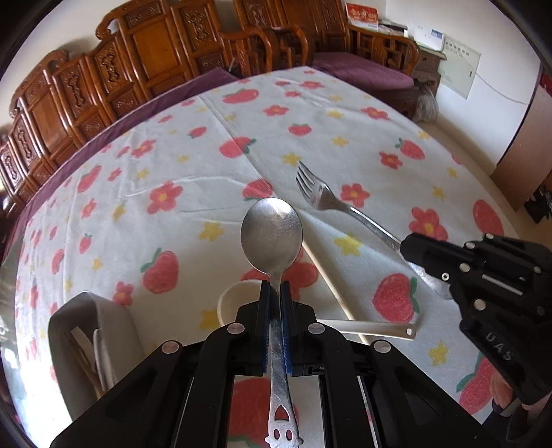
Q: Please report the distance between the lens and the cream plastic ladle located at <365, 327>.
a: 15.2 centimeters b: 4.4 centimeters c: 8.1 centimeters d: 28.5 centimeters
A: a: 15.2 centimeters
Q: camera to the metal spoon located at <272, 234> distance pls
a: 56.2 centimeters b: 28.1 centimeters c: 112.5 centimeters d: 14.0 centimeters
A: d: 14.0 centimeters
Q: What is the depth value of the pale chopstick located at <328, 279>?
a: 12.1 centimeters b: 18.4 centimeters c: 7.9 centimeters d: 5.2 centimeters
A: b: 18.4 centimeters
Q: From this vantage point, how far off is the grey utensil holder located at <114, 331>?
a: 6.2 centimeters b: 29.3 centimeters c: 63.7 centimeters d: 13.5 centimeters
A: d: 13.5 centimeters
